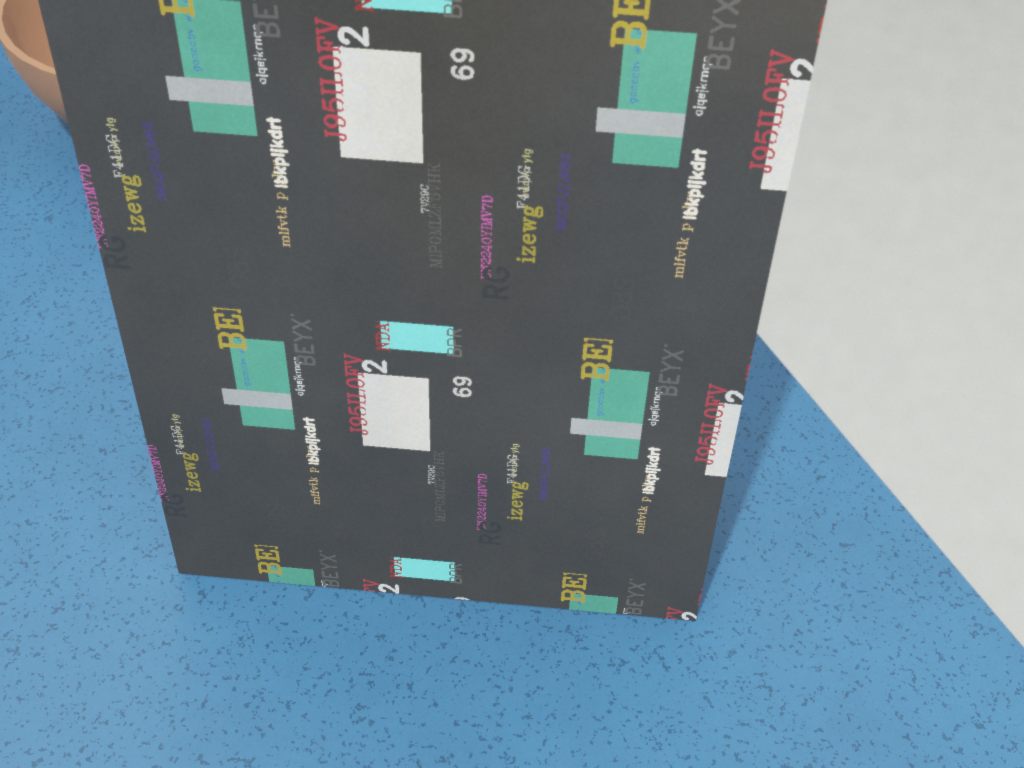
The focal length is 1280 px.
Tell me how far into the scene the point at (x=23, y=578) sits, measured from the camera. -> 0.352 meters
What's the distance to the point at (x=122, y=745) from the camera position? -> 0.316 meters
Determine whether the point at (x=172, y=495) is positioned at a distance of less than 0.47 meters from the camera. Return a boolean. -> True
depth of the point at (x=582, y=379) -> 0.289 meters
Which one is more in the foreground, the point at (x=833, y=238) or the point at (x=246, y=670)? -> The point at (x=246, y=670)
distance camera the point at (x=582, y=297) -> 0.273 meters
